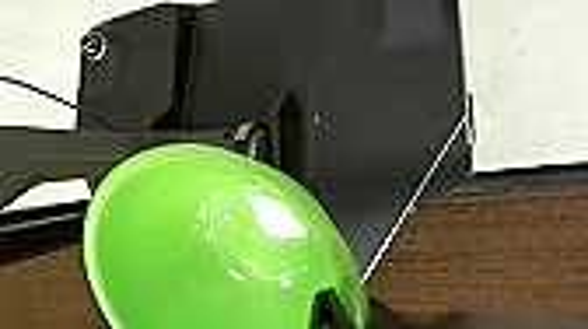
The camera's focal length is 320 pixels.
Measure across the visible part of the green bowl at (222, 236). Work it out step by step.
Actual size ≈ 11.7 cm
Endpoints: (82, 236), (341, 236)
Size in pixels = 341 − 82 = 259 px
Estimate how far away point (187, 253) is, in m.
0.165
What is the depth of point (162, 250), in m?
0.159
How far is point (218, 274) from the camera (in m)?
0.167
